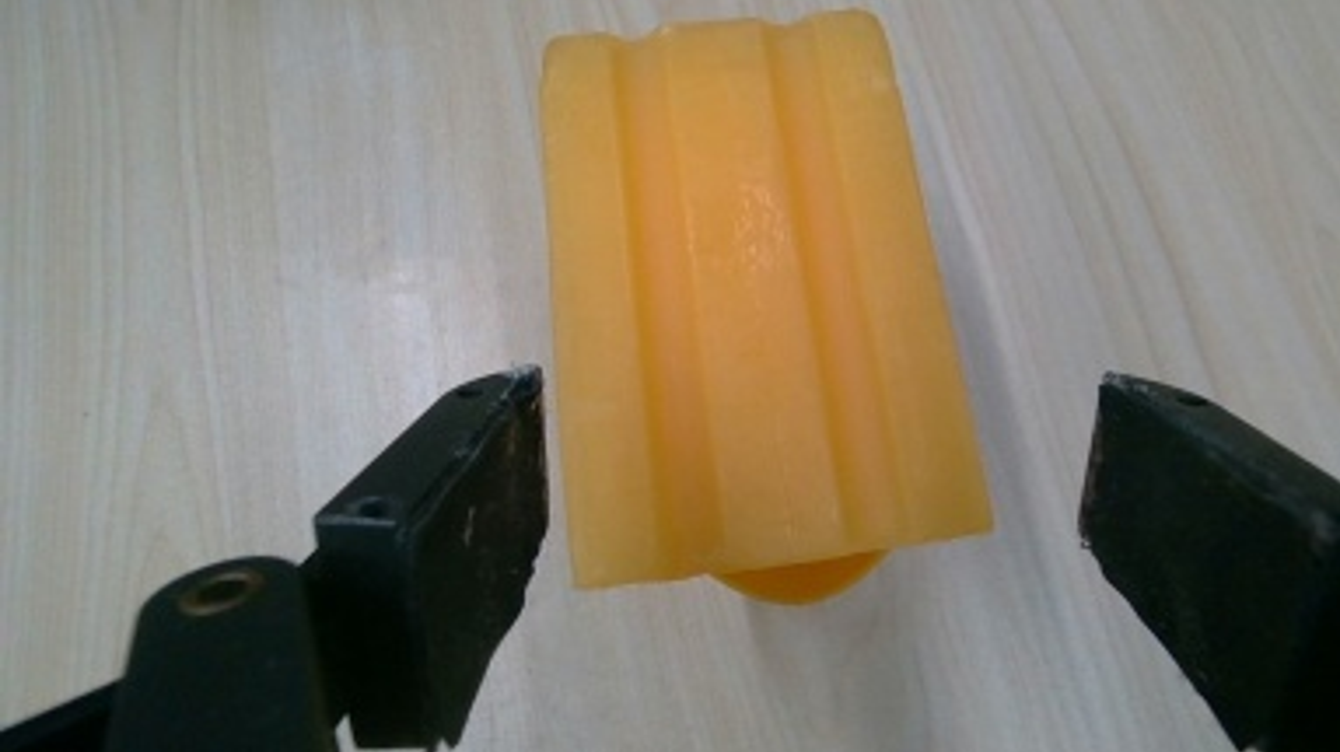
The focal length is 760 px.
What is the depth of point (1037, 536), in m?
0.210
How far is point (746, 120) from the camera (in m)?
0.146
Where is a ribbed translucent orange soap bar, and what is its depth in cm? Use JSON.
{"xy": [771, 449], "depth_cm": 13.0}
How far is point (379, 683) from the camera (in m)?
0.067
